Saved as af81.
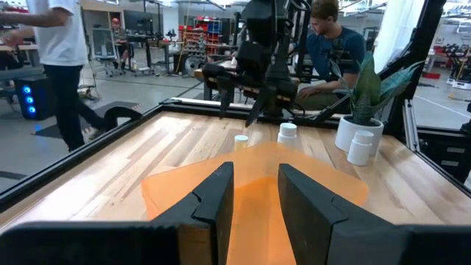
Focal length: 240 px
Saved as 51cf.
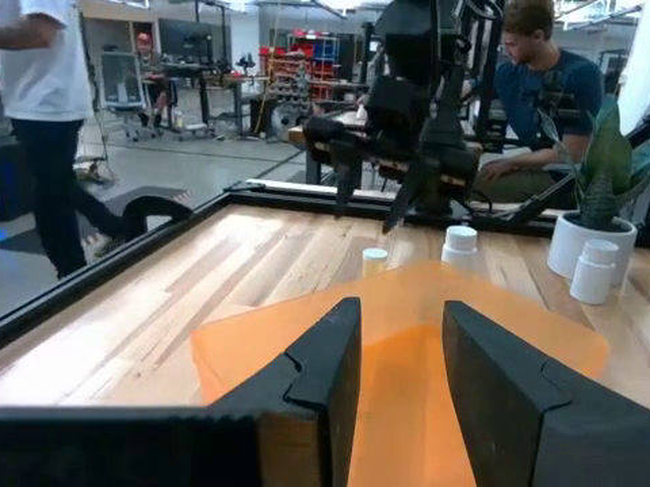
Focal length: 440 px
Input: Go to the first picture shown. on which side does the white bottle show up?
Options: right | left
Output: right
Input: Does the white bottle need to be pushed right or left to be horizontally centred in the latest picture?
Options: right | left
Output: left
